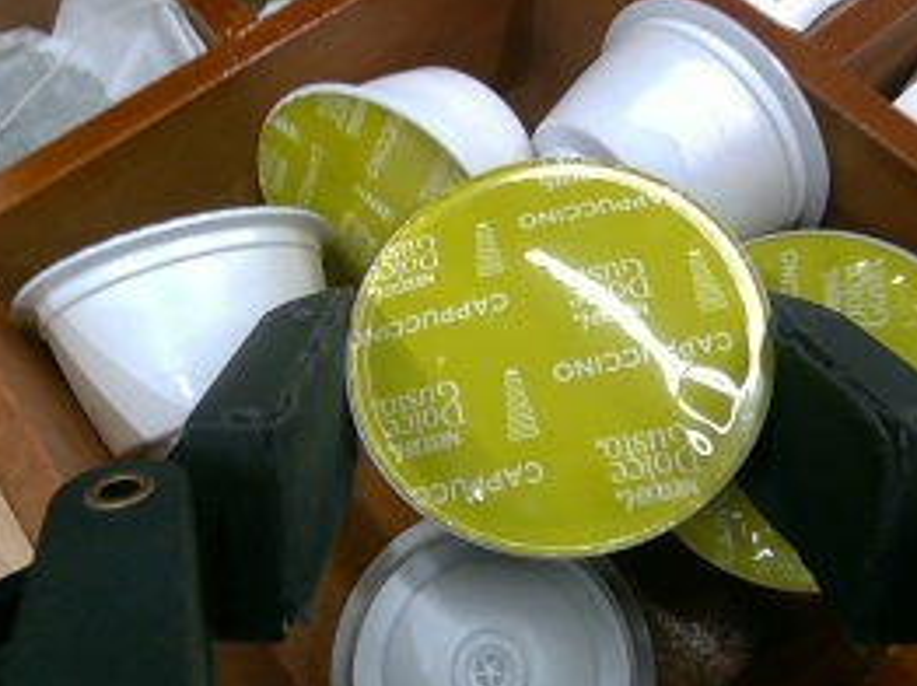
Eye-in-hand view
Q: What's the actual width across the yellow-green Cappuccino lid @ (561, 358)? Report lengths in cm.
A: 4.6
Q: How far is the yellow-green Cappuccino lid @ (561, 358) from me, looking through this camera? Report lengths in cm.
A: 8.3
